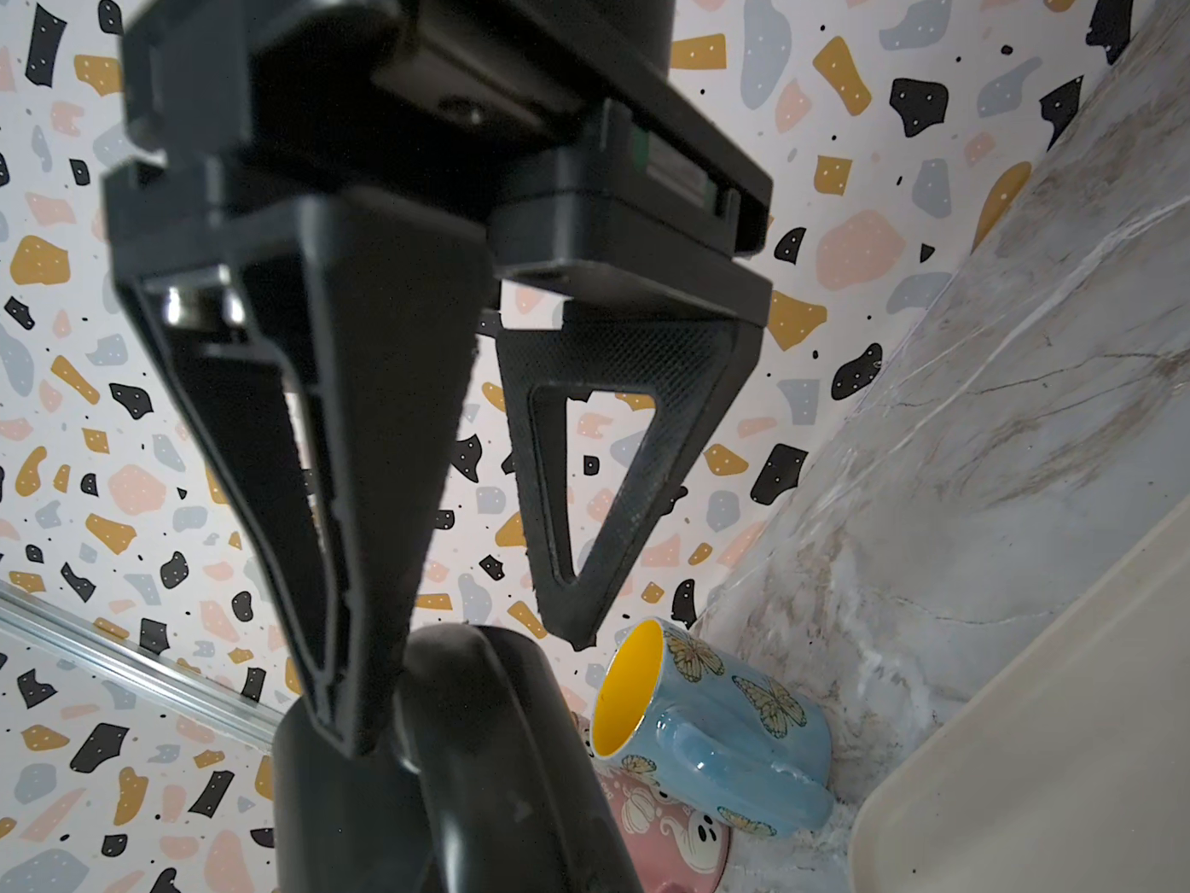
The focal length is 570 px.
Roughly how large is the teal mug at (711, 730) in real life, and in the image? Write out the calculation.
True size: about 14.1 cm
Edges: (606, 676), (826, 790)
Size in the image = sqrt((826 - 606)^2 + (790 - 676)^2) = 248 px
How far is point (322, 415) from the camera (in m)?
0.068
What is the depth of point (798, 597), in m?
0.422
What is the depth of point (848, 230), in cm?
44.9
